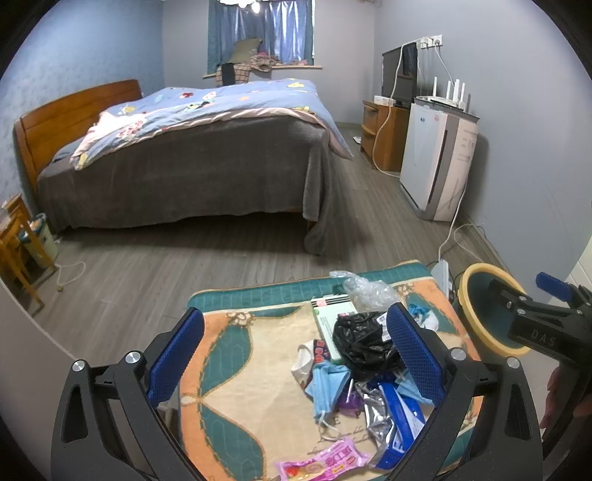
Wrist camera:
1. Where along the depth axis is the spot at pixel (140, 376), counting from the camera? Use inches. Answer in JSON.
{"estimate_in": 2.3}
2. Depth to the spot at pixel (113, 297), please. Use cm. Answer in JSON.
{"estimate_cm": 66.2}
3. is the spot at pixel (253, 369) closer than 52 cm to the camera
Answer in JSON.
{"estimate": true}
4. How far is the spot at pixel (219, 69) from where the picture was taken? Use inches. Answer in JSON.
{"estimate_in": 90.4}
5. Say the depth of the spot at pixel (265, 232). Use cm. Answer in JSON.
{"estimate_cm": 96.1}
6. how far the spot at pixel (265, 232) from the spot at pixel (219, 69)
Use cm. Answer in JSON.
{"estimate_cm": 283.9}
